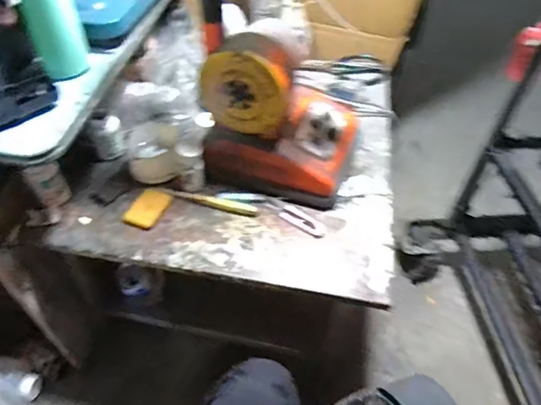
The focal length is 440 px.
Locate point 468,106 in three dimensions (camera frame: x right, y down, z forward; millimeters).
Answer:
(533, -266, 1279)

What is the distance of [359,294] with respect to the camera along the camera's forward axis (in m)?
0.600

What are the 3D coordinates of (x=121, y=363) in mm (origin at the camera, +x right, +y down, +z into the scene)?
(-334, 358, 954)

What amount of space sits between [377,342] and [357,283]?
38.7 cm

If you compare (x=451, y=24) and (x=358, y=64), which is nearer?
(x=358, y=64)

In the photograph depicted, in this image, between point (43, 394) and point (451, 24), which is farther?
point (451, 24)

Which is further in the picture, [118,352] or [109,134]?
[118,352]

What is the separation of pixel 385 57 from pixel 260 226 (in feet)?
1.938

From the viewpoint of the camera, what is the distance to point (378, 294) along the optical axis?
1.945 ft

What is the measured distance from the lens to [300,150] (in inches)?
26.10

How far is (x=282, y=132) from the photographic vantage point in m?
0.658

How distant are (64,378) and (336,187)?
68.6cm

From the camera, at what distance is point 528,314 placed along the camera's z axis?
3.251 feet

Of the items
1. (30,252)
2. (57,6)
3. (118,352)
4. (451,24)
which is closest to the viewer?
(57,6)

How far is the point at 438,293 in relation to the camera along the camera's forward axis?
3.513ft

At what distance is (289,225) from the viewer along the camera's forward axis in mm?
665

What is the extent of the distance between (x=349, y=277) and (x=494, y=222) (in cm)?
52.5

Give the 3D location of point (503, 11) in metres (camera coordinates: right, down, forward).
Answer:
(0.646, -0.541, 1.314)

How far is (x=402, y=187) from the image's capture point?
1.390 meters

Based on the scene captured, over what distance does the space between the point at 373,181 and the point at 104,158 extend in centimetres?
45.0

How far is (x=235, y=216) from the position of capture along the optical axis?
669 mm

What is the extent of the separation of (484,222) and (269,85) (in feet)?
2.133

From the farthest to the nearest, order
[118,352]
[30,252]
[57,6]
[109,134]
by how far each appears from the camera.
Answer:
[118,352] > [109,134] > [30,252] > [57,6]
